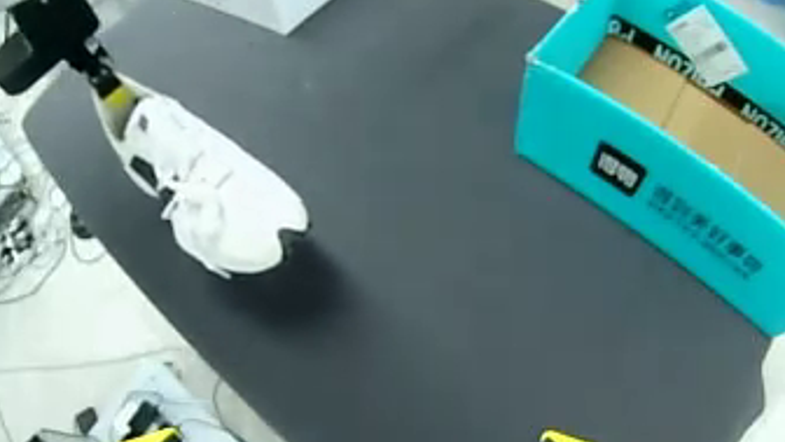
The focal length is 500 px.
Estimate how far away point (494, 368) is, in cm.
47.4
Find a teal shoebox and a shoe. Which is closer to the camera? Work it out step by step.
Teal shoebox: at (741, 171), depth ≈ 50.2 cm
Shoe: at (232, 211), depth ≈ 42.7 cm
Compare the depths: 42.7 < 50.2
Closer: shoe
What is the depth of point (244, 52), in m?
0.71
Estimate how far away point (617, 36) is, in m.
0.60
